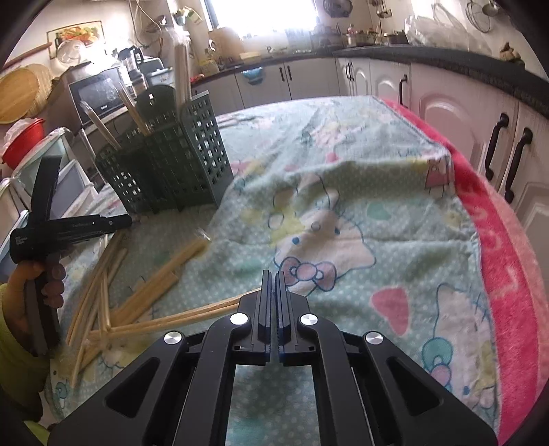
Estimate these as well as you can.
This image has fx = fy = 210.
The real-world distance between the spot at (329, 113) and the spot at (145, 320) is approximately 49 cm.
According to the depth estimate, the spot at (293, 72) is 136 cm from the camera.
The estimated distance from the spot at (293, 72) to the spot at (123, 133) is 160 cm.
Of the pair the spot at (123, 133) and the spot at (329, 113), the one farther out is the spot at (329, 113).
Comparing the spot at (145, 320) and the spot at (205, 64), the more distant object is the spot at (205, 64).
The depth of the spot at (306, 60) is 127 cm.
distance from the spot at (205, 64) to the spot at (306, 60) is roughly 110 cm
